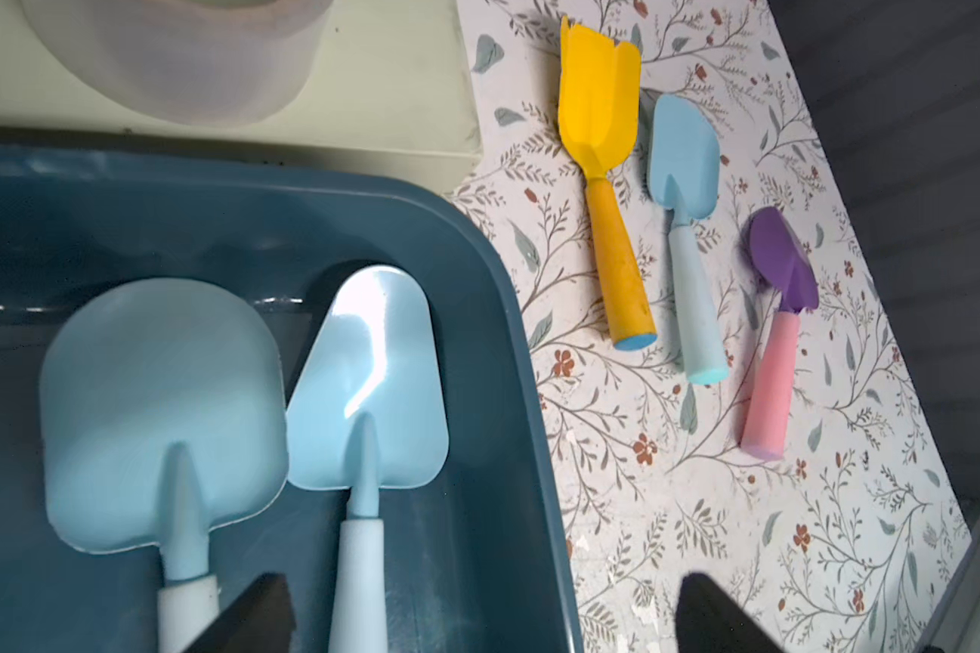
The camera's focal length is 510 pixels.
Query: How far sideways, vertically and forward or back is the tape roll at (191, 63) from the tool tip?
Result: left: 89 millimeters / up: 81 millimeters / forward: 108 millimeters
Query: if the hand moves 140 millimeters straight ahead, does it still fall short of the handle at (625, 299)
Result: yes
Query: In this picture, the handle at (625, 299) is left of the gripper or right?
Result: right
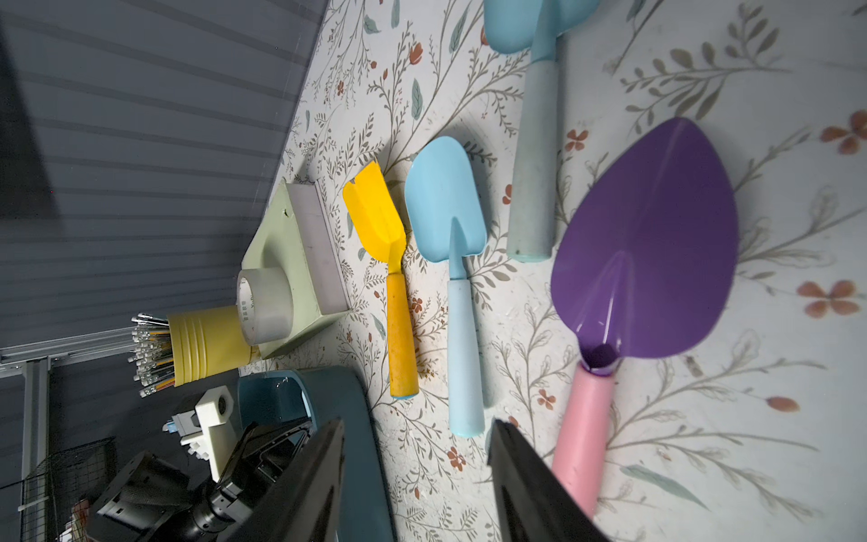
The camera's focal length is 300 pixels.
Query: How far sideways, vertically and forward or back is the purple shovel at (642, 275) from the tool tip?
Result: right: 97 millimeters / up: 24 millimeters / forward: 56 millimeters
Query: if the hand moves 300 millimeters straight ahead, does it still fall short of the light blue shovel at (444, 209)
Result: no
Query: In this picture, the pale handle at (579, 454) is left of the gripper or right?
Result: right
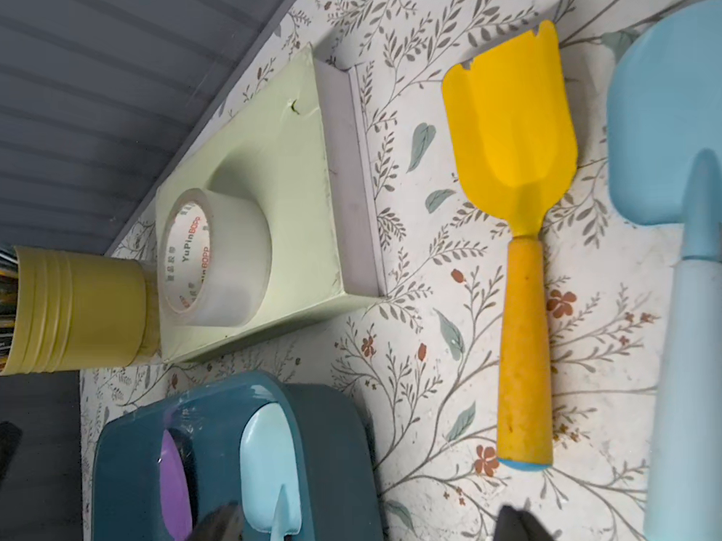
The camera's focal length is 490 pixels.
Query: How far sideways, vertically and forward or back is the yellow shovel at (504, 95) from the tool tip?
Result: right: 68 millimeters / up: 43 millimeters / forward: 212 millimeters
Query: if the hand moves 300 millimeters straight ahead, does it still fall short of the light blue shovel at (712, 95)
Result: no
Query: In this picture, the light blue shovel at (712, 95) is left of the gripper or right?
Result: right
